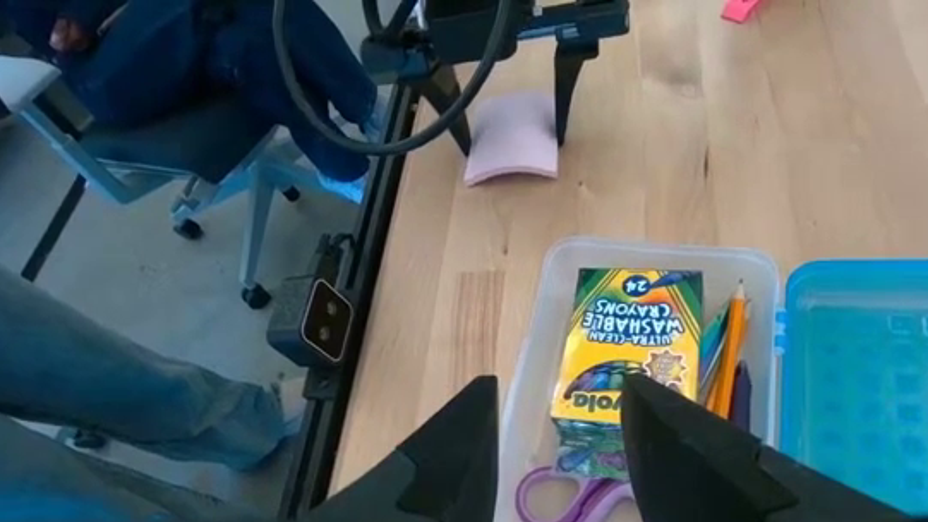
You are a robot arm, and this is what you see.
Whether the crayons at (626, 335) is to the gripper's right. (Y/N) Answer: Y
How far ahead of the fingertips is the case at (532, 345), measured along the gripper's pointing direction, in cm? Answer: 21.4 centimeters
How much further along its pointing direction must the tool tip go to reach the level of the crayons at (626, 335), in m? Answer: 0.177 meters
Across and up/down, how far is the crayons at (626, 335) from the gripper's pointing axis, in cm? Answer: 5.2 centimeters to the right; 6.2 centimeters down
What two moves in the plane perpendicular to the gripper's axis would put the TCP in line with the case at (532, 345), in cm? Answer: 0.3 centimeters to the right; 8.5 centimeters down
